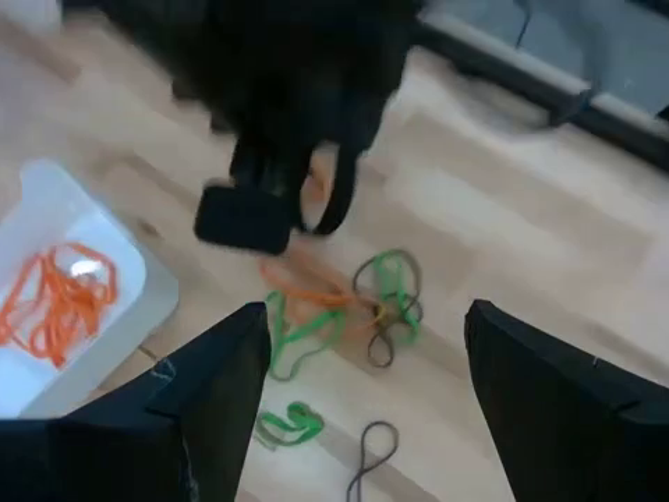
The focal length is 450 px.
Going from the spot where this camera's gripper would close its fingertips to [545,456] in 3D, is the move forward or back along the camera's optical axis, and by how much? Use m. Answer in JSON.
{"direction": "back", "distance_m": 0.033}

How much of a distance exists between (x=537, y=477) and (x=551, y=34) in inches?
18.89

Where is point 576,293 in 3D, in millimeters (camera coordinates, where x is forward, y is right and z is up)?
(358, 191, -33)

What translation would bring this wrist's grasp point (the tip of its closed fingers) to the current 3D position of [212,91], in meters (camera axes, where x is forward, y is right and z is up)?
(0.115, -0.070, 0.097)

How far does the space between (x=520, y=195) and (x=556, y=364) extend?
1.102ft

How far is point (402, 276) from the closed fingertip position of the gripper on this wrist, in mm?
265

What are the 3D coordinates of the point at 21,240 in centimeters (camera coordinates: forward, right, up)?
(39.3, -27.3, 0.9)

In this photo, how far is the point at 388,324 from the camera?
14.23 inches

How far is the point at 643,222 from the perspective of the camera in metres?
0.367

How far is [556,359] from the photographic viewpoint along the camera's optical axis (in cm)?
7.7

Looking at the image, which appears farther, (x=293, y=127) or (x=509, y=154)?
(x=509, y=154)

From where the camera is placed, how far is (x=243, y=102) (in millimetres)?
233

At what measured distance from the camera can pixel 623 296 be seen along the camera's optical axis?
35.4cm

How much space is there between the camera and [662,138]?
369mm

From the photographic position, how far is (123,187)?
41.0 cm

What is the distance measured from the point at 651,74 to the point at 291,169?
141.8cm

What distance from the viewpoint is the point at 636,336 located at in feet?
1.134

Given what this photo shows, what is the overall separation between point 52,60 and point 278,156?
1.070ft

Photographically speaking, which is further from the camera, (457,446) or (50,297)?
(50,297)

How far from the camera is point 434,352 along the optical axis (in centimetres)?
35.5

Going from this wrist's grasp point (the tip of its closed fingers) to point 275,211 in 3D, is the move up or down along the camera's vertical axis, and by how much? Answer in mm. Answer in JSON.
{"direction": "up", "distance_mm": 42}

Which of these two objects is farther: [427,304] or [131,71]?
[131,71]

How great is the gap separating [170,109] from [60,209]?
13.5 cm

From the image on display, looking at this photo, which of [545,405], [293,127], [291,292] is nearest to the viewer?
[545,405]

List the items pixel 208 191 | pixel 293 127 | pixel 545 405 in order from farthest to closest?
pixel 208 191, pixel 293 127, pixel 545 405

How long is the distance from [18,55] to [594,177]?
56.2 cm

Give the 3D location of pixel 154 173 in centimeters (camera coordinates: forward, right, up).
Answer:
(41.2, -16.4, 7.0)
